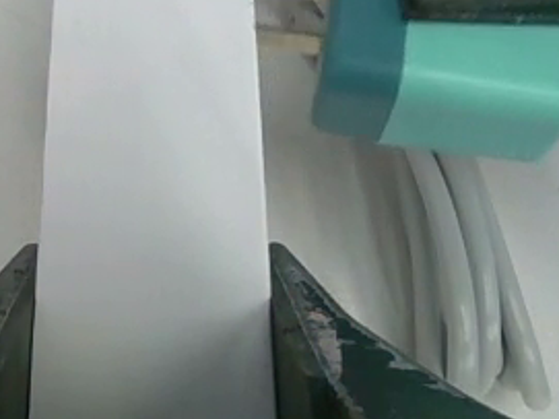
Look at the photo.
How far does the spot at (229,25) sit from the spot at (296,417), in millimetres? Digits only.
58
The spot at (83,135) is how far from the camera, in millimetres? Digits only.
120
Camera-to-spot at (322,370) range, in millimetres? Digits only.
95
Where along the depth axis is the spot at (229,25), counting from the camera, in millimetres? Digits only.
130
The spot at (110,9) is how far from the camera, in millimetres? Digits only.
127
